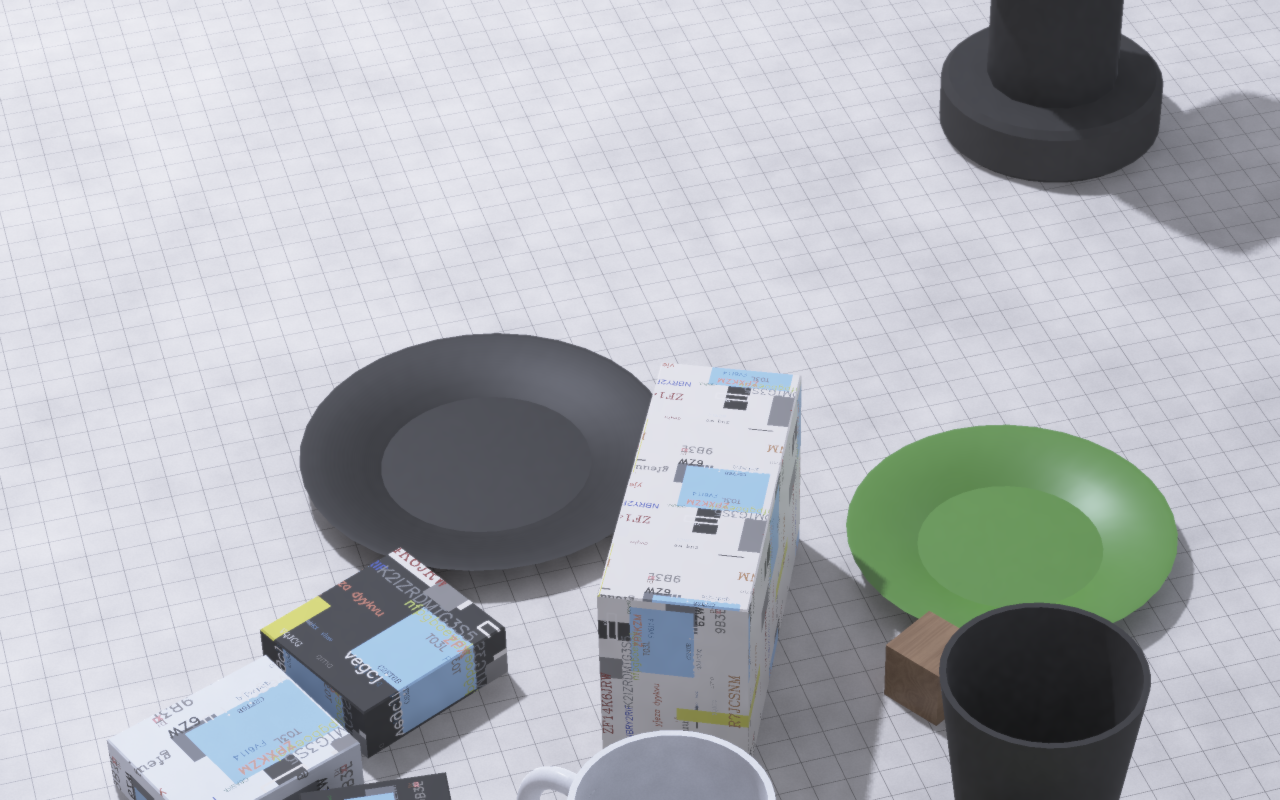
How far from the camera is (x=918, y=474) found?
1.669 meters

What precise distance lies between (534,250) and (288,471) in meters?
0.221

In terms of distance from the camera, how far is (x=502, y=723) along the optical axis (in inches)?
61.15

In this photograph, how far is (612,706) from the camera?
4.949 ft

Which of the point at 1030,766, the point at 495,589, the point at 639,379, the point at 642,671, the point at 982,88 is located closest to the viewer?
the point at 1030,766

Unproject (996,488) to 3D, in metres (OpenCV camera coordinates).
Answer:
(0.178, 0.044, 1.670)

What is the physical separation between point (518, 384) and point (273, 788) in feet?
1.075

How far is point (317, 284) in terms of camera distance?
1.821 metres

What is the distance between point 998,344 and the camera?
1768mm

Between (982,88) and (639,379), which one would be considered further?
(982,88)

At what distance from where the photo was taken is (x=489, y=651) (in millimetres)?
1562

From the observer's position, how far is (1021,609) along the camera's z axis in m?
1.449

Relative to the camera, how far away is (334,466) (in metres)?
1.682

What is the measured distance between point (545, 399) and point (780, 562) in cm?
21.1

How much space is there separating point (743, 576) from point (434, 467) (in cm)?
26.7

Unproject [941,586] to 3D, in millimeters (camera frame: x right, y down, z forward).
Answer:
(145, 90, 1614)

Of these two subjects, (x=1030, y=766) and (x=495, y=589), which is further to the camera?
(x=495, y=589)
